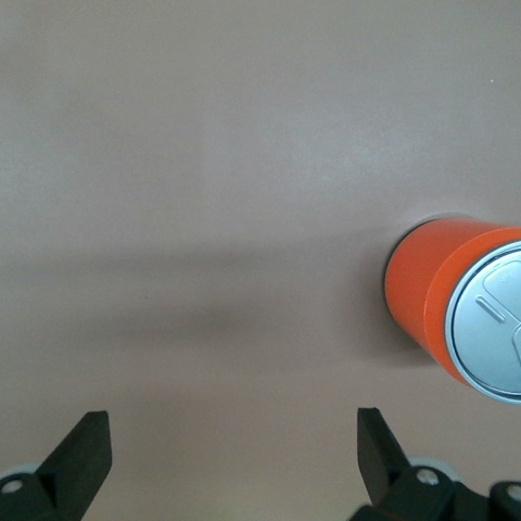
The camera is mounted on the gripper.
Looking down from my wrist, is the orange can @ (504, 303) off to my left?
nope
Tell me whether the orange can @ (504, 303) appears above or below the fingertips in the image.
The orange can @ (504, 303) appears above the fingertips in the image.
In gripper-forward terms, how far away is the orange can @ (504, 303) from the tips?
That'd be 0.23 meters.
